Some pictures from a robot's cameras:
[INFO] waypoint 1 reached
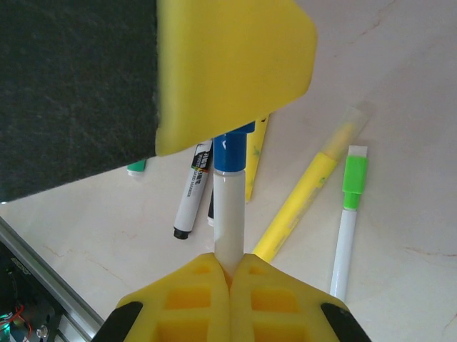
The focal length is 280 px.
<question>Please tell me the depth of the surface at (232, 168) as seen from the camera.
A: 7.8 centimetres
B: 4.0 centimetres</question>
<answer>A</answer>
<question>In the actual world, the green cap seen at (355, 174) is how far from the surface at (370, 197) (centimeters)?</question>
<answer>2.0 centimetres</answer>
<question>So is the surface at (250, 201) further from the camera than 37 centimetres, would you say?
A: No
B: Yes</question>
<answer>A</answer>
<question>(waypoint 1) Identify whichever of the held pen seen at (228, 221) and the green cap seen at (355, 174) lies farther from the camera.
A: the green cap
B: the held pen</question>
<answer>A</answer>
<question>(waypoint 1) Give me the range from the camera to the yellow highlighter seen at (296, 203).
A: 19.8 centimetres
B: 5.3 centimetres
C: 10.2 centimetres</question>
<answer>A</answer>
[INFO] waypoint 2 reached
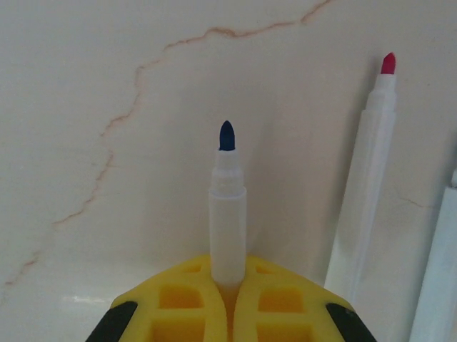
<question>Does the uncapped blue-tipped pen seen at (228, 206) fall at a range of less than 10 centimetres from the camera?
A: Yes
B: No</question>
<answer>A</answer>
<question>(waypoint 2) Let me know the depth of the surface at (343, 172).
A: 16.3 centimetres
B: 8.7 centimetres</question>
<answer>B</answer>
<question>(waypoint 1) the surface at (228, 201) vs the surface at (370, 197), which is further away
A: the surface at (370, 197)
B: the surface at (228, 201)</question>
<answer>A</answer>
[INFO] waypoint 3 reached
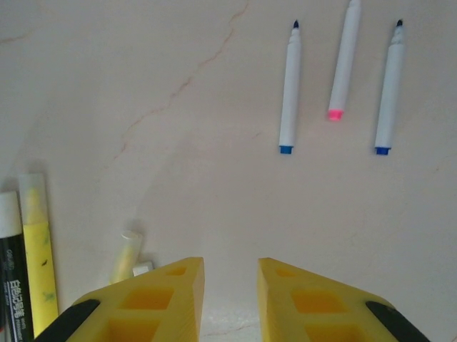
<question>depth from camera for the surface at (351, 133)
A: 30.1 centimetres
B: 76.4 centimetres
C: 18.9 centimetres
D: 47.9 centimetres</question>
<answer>C</answer>
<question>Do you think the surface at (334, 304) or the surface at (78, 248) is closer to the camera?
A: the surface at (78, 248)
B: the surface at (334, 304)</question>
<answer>B</answer>
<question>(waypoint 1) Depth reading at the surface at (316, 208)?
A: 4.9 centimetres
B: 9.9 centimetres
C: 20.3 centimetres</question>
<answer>C</answer>
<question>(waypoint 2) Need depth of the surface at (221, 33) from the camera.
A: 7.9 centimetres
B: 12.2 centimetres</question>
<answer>A</answer>
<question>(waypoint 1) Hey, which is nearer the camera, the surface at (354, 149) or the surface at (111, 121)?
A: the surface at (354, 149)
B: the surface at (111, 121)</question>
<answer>B</answer>
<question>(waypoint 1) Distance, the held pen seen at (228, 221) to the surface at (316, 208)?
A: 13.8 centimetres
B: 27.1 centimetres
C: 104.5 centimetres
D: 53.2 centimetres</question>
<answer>A</answer>
